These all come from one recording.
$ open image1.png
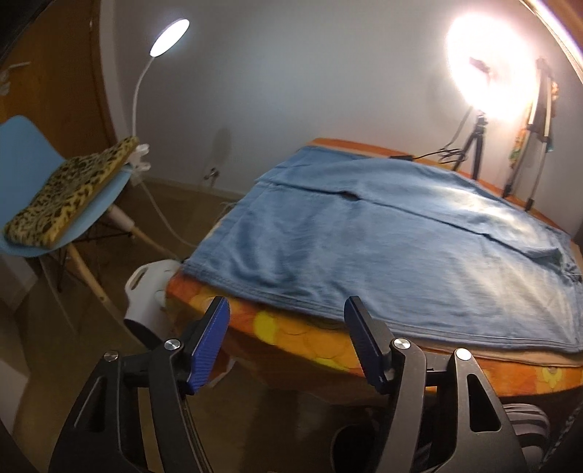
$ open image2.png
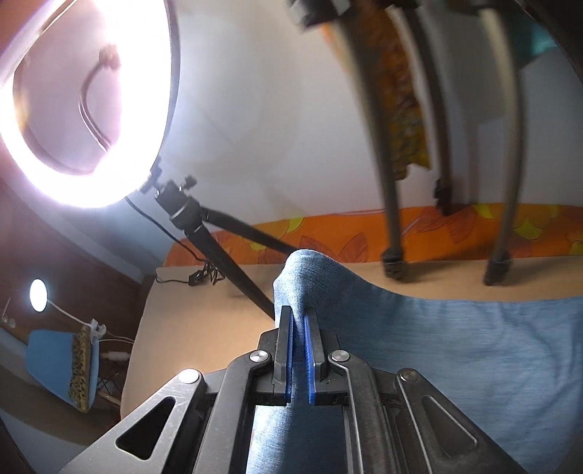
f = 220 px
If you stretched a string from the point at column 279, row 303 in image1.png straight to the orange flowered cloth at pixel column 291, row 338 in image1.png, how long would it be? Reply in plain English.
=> The distance separating the point at column 279, row 303 in image1.png and the orange flowered cloth at pixel column 291, row 338 in image1.png is roughly 3.9 cm.
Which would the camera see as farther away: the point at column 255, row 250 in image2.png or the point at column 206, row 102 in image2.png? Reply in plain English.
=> Given the point at column 255, row 250 in image2.png and the point at column 206, row 102 in image2.png, the farther one from the lens is the point at column 255, row 250 in image2.png.
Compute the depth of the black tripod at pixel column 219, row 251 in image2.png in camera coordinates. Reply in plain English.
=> The range from the camera to the black tripod at pixel column 219, row 251 in image2.png is 22.4 cm.
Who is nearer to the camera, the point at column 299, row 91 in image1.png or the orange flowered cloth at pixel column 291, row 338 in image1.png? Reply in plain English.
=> Out of the point at column 299, row 91 in image1.png and the orange flowered cloth at pixel column 291, row 338 in image1.png, closest to the camera is the orange flowered cloth at pixel column 291, row 338 in image1.png.
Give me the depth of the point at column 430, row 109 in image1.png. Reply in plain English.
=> Along the camera's viewing axis, the point at column 430, row 109 in image1.png is 44.8 cm out.
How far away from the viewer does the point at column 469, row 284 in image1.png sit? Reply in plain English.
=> The point at column 469, row 284 in image1.png has a depth from the camera of 21.9 cm.
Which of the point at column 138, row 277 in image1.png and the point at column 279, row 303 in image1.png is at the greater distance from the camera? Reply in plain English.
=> Of the point at column 138, row 277 in image1.png and the point at column 279, row 303 in image1.png, the camera is farther from the point at column 138, row 277 in image1.png.
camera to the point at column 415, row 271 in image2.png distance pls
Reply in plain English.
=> The point at column 415, row 271 in image2.png sits 22.9 cm from the camera.
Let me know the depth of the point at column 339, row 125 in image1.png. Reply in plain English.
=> The distance between the lens and the point at column 339, row 125 in image1.png is 60.9 cm.
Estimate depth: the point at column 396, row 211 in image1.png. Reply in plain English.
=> The distance between the lens and the point at column 396, row 211 in image1.png is 33.2 cm.
